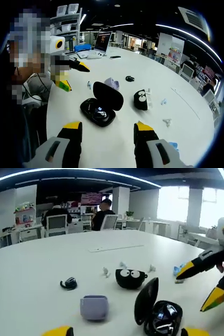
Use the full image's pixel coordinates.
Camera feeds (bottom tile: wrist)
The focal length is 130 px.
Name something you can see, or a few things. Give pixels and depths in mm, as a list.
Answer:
- closed lilac case [94,307]: 183 mm
- white table [23,275]: 329 mm
- open black earbud case [158,313]: 175 mm

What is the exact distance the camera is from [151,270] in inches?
14.72

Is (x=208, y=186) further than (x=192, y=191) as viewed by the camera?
No

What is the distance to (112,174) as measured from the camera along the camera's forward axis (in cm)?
455.9

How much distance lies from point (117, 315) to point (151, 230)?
432.8 cm

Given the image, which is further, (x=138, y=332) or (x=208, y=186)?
(x=208, y=186)

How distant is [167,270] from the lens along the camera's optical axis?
38.0cm

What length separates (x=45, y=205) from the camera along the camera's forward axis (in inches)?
213.12

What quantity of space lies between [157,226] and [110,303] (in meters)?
4.954

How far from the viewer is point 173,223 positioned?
4.788m

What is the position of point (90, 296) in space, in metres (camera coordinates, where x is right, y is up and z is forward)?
(-0.042, -0.082, 0.220)

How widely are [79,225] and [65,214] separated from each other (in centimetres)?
62.2

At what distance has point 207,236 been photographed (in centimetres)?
183.0

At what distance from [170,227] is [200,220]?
130.9cm

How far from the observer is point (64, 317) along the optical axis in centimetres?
18.6

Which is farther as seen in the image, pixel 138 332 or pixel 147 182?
pixel 147 182

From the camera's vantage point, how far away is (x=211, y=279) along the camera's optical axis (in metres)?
0.311

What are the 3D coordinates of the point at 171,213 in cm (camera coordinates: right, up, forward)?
(255.6, 180.8, 486.2)
